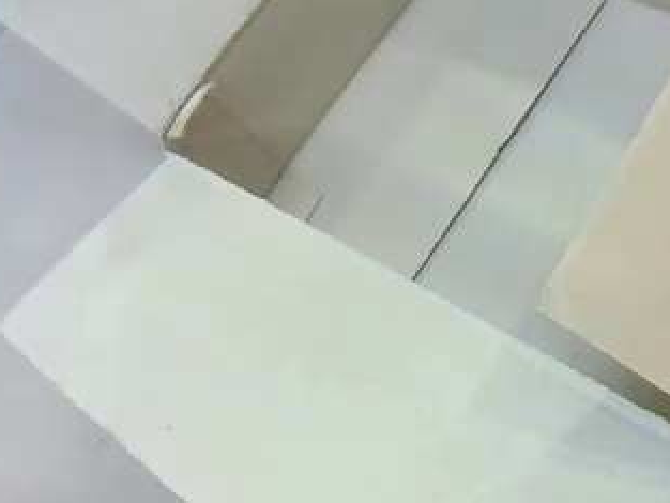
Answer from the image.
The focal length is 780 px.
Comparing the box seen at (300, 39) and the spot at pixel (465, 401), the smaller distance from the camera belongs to the spot at pixel (465, 401).
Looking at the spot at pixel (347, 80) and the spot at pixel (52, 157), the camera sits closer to the spot at pixel (347, 80).
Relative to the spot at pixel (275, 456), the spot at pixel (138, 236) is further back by 3.7 inches.
